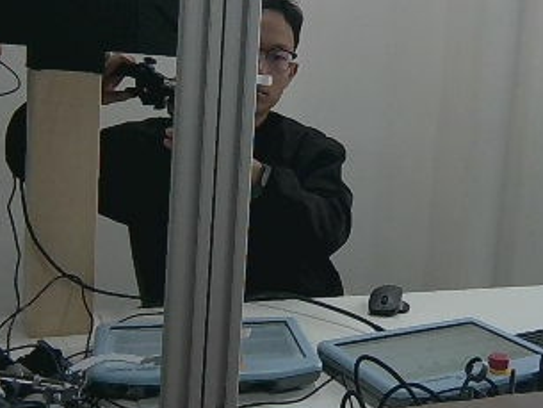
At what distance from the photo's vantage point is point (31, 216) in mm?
1252

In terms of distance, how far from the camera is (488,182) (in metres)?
2.707

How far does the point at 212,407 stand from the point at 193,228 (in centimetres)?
15.7

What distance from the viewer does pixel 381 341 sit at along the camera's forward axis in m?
1.234

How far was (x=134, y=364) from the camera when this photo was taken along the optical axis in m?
1.082

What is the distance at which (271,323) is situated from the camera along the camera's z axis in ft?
4.228

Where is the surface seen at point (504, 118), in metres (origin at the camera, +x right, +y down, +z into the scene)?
(0.772, -0.283, 2.678)

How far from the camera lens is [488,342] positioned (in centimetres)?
124.0

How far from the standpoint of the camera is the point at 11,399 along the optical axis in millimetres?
970

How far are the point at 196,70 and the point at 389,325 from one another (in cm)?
83.5

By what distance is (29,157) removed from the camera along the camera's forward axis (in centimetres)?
124.3

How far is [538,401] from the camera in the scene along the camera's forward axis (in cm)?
84.3

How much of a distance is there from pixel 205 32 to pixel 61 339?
2.429 ft

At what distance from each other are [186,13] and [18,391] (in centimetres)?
53.2

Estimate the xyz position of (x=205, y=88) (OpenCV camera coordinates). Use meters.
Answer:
(-0.052, -0.093, 0.672)

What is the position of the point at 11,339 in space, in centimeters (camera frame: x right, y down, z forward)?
(-37.4, 19.6, 125.4)
